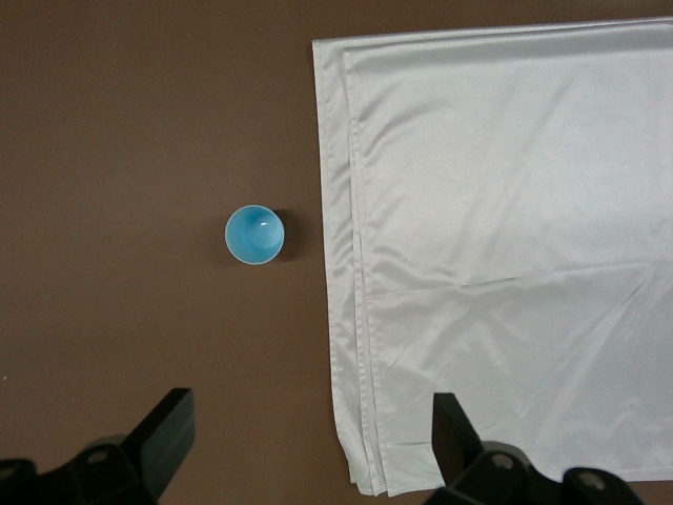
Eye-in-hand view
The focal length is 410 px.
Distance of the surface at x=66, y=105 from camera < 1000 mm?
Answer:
yes
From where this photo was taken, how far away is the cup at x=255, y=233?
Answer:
606 mm
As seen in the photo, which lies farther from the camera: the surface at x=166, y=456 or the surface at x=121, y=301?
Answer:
the surface at x=121, y=301
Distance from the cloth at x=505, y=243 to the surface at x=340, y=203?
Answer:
254 mm
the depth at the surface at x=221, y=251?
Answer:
610 mm
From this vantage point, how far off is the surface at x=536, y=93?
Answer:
582 mm
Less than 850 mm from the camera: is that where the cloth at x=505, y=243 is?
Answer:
yes
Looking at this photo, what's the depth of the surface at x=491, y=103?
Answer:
584 mm
